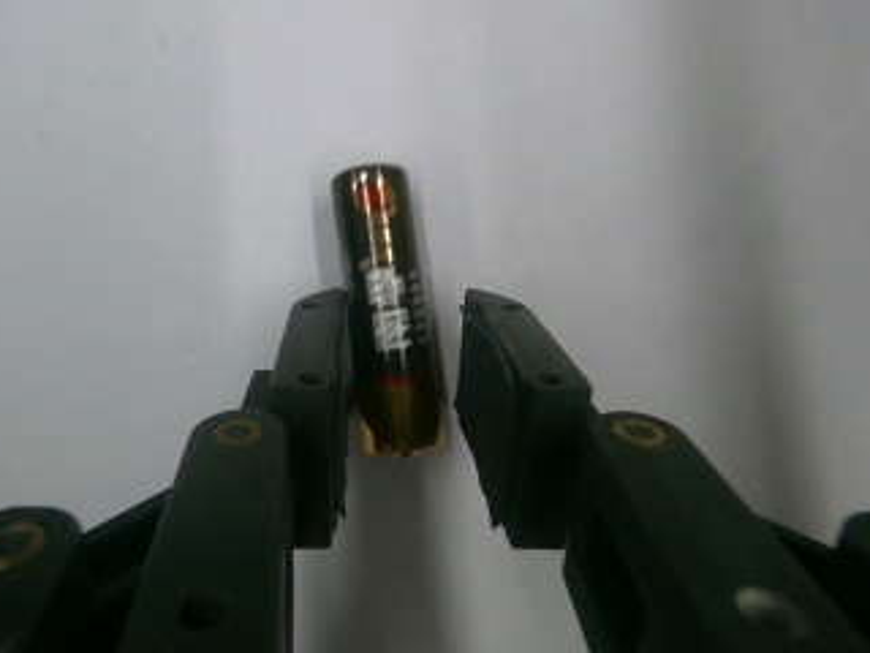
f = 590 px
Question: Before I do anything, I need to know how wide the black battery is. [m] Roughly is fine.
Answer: 0.01 m

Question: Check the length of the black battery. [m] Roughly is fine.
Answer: 0.05 m

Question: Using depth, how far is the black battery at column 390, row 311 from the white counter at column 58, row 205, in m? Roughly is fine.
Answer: 0.07 m

